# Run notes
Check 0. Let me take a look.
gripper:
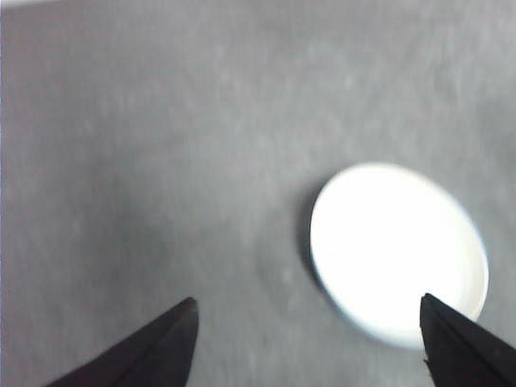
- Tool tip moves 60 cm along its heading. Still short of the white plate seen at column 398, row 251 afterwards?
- No.
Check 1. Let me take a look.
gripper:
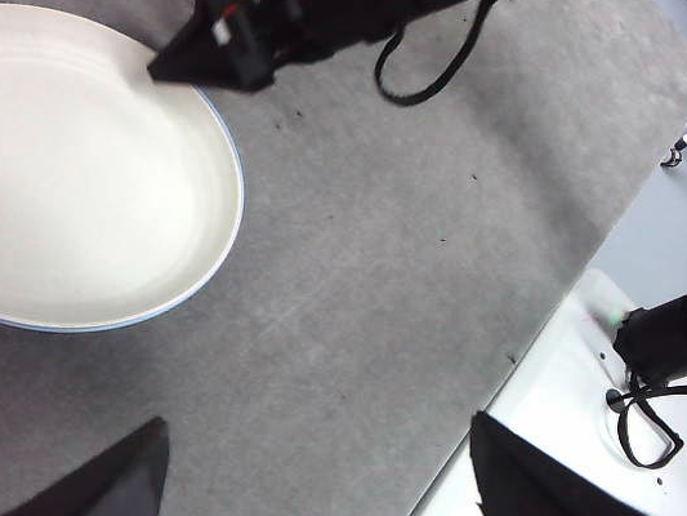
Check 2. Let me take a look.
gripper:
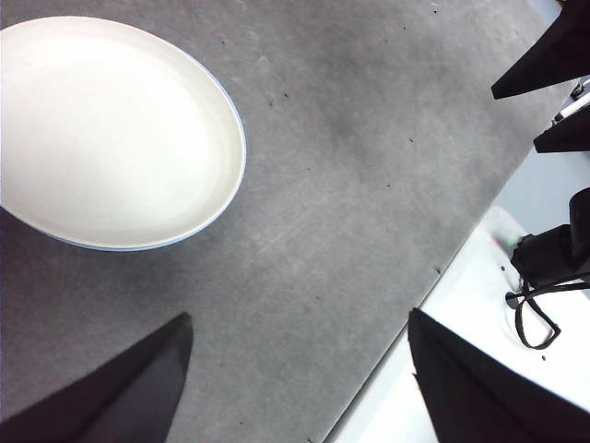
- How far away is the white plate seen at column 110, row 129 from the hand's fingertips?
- 29 cm.
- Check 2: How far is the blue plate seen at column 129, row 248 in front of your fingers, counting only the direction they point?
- 16 cm.
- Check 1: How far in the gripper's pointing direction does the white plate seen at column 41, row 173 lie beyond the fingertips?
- 23 cm.
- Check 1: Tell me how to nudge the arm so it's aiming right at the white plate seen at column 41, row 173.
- Left 16 cm, up 2 cm.
